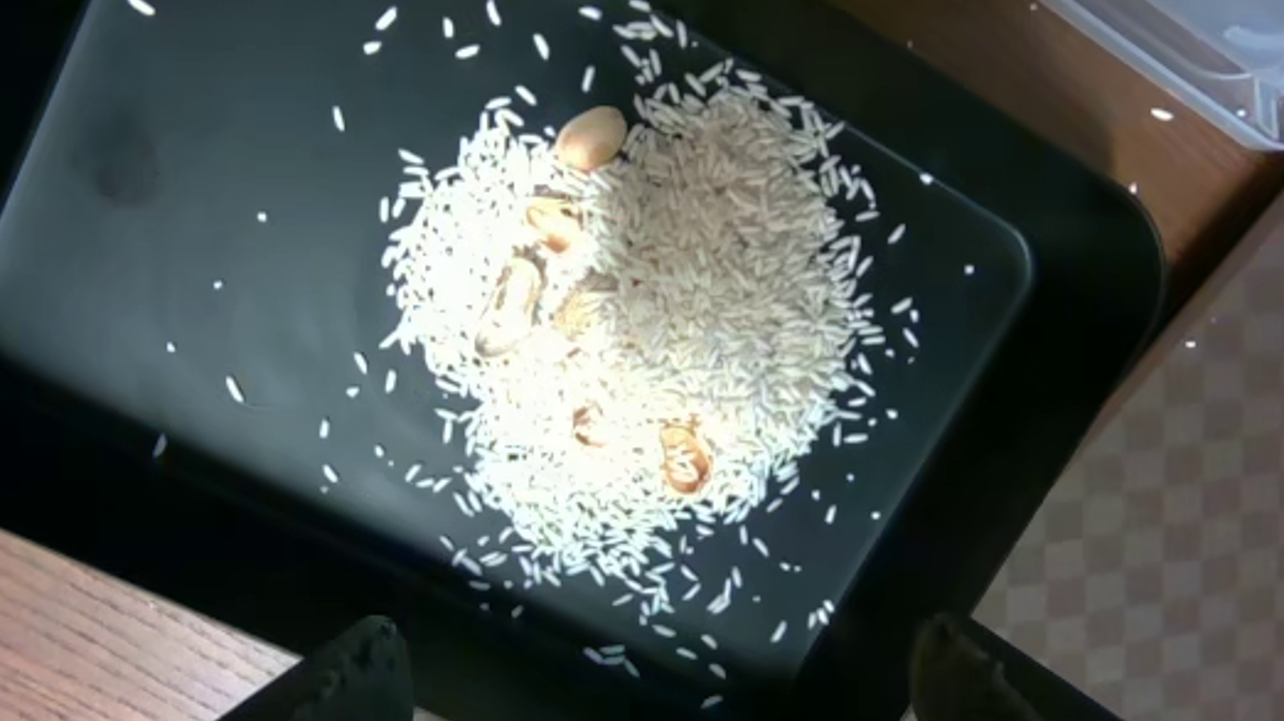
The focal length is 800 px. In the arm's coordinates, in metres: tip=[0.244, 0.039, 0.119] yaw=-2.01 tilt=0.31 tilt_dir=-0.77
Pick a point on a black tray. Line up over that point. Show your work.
Black tray: pixel (188, 141)
Going straight down, the gripper lands at: (605, 423)
Error right in the picture: about -0.105 m
Error up in the picture: about 0.073 m
Picture right, in the arm's axes = (cos(yaw), sin(yaw)) = (cos(-2.01), sin(-2.01)) = (-0.425, -0.905)
Picture up, in the arm's axes = (-sin(yaw), cos(yaw)) = (0.905, -0.425)
Move = error right * picture right + error up * picture up = -0.105 * (-0.425, -0.905) + 0.073 * (0.905, -0.425) = (0.111, 0.064) m
Goal = tip + move = (0.244, 0.039) + (0.111, 0.064) = (0.355, 0.103) m
Distance to move = sqrt(0.111^2 + 0.064^2) = 0.128 m
Lined up to begin with (within 0.02 m)? 0.128 >= 0.02, so no
